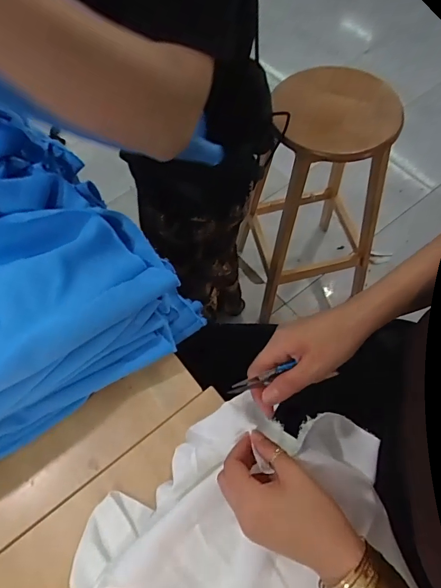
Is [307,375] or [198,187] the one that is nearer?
[307,375]

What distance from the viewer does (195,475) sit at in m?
0.39

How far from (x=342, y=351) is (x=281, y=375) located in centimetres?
5.8

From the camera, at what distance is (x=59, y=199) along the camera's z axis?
47.9cm

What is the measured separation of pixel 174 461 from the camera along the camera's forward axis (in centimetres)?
39.8

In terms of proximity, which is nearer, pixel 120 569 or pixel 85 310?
pixel 120 569

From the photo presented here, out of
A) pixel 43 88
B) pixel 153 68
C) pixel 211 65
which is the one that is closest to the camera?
pixel 43 88

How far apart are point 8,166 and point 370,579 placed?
0.56 metres

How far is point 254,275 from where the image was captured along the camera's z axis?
145.6cm

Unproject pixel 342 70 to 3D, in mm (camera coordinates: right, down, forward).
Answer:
(276, -504, 920)

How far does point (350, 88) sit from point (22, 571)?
3.492 ft

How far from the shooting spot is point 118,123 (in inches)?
12.27

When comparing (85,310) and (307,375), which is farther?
(85,310)

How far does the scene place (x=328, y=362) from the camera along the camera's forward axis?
35.6 cm

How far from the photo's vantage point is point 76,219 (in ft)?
1.57

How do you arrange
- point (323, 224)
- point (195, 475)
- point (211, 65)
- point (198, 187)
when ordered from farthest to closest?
point (323, 224) → point (198, 187) → point (195, 475) → point (211, 65)

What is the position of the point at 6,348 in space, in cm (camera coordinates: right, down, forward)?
(-22.6, 5.7, 43.0)

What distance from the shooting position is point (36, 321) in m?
0.44

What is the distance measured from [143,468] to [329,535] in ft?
0.78

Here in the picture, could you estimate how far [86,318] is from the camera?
0.45 m

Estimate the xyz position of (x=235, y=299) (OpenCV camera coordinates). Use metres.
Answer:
(0.050, 0.017, 1.353)

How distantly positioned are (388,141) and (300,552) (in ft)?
2.49

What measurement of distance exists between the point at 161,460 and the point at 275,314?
983 mm
